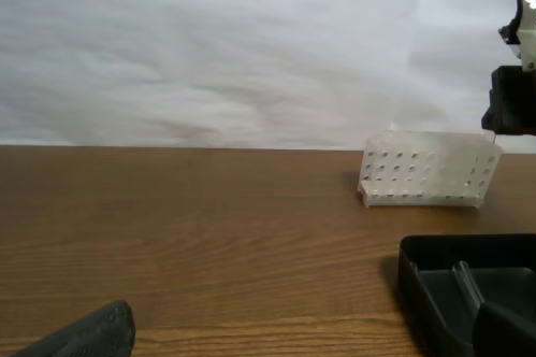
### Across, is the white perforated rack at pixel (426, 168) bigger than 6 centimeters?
Yes

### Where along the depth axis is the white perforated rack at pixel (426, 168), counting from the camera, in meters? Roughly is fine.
0.48 meters

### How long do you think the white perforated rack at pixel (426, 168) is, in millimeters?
196 millimeters

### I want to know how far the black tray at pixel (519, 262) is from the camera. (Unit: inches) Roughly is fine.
15 inches

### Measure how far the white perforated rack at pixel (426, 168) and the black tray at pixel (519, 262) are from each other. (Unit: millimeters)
163 millimeters

